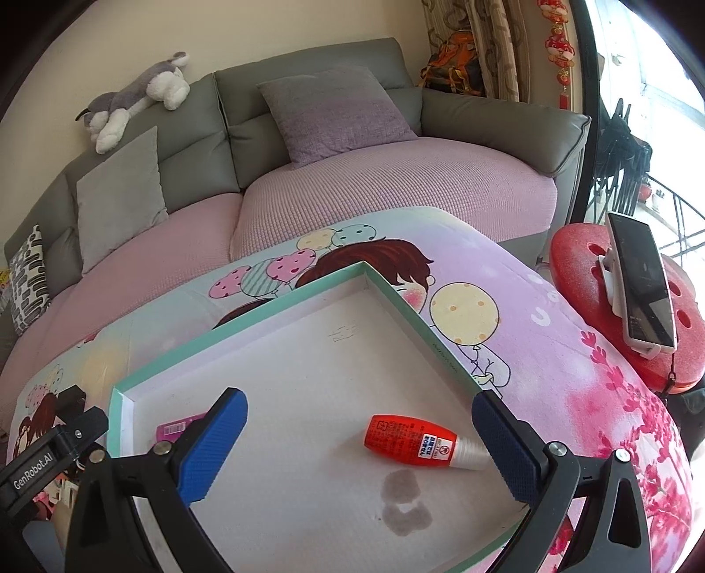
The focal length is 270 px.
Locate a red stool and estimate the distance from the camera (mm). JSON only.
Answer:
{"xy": [581, 255], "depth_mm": 255}

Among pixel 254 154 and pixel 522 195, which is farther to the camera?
pixel 254 154

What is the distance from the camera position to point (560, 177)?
529 mm

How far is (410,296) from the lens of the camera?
238 mm

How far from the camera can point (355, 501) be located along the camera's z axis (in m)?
0.134

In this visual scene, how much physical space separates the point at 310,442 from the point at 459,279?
0.622ft

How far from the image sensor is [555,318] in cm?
19.2

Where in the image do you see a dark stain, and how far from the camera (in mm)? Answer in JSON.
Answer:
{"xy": [403, 498], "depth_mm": 131}

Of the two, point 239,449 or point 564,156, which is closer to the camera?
point 239,449

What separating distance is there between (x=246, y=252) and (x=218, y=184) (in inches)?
21.26

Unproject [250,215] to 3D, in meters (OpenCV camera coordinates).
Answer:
(-0.221, -0.198, 0.504)

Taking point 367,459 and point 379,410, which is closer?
point 367,459

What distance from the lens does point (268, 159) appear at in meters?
0.753

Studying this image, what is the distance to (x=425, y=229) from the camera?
322 millimetres

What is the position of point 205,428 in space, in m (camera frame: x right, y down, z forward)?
(-0.052, 0.040, 0.076)

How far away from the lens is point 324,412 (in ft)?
0.588

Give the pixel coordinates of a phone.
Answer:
[643,290]

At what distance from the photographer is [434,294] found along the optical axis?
234mm

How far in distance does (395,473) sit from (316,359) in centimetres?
10.7

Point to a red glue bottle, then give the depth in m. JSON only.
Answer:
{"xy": [409, 440], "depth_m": 0.138}

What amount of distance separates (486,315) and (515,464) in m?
0.158
